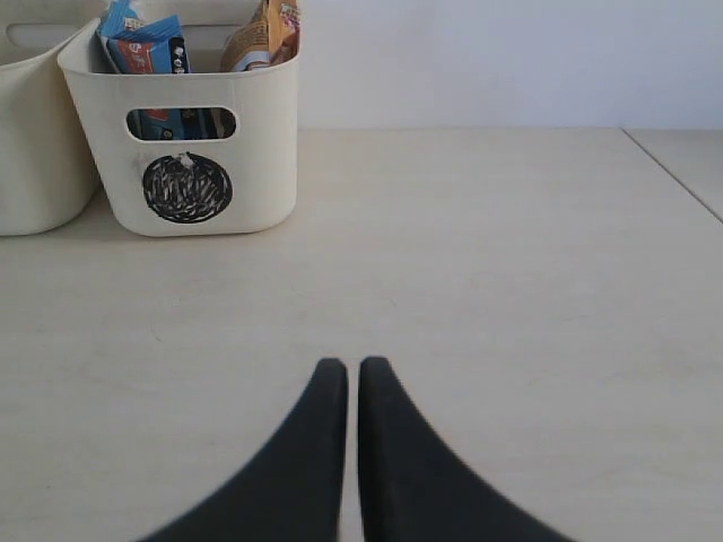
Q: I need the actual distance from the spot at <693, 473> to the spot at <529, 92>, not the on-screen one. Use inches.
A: That's roughly 18.1 in.
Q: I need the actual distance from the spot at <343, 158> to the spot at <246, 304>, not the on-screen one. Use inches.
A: That's roughly 9.9 in.
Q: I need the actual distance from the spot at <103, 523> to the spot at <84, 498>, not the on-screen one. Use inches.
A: That's roughly 0.8 in.
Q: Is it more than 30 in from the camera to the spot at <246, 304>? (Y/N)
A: N
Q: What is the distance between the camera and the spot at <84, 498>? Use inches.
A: Roughly 11.4 in from the viewpoint.
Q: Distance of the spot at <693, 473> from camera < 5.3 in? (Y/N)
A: N
